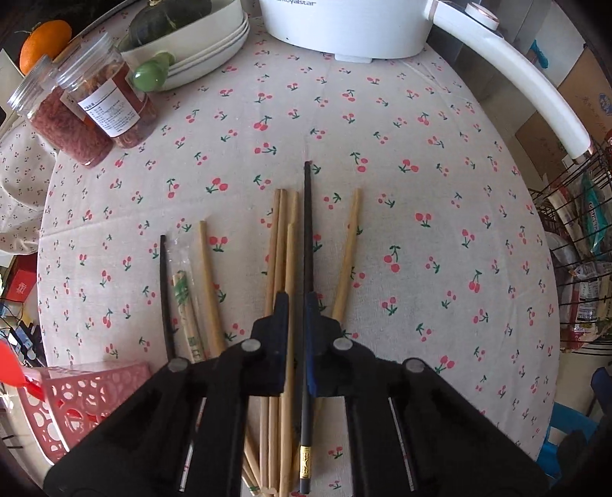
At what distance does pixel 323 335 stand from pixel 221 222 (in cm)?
10.9

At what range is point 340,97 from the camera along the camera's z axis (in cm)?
18.6

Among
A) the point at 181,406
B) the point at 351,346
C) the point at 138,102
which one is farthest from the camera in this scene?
the point at 138,102

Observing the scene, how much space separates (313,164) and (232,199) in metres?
0.065

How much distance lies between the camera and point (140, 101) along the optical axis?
153 millimetres

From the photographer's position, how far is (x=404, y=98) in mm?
185

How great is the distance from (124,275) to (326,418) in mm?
185

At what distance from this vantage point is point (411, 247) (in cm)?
15.0

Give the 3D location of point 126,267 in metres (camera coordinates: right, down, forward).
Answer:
(-0.137, 0.022, 0.154)

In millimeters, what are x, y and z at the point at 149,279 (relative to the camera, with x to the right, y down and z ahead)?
(-110, 29, 151)

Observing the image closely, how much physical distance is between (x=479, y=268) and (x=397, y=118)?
0.481 ft

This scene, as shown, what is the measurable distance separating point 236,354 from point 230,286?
0.080m

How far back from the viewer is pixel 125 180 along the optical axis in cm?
17.4

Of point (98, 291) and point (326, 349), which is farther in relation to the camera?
point (98, 291)

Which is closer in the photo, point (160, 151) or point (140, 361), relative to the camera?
point (140, 361)

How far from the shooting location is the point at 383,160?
0.167m

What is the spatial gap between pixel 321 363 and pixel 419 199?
5.53 inches

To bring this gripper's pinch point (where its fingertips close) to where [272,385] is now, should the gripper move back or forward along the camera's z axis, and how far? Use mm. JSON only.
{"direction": "back", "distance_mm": 64}

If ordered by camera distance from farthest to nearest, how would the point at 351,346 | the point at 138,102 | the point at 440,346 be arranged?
the point at 138,102 > the point at 440,346 > the point at 351,346

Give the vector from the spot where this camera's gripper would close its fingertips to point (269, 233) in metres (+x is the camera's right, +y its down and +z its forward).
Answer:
(-0.017, -0.040, 0.026)

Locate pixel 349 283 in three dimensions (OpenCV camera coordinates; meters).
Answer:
(0.034, 0.028, 0.146)

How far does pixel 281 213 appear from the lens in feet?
0.514

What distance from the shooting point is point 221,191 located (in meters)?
0.166

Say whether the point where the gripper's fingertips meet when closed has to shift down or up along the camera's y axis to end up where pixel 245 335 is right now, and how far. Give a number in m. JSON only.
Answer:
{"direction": "down", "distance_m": 0.026}

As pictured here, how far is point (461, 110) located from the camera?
18.1 cm

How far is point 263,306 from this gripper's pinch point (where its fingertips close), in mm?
26

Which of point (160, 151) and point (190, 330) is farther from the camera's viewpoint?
point (160, 151)
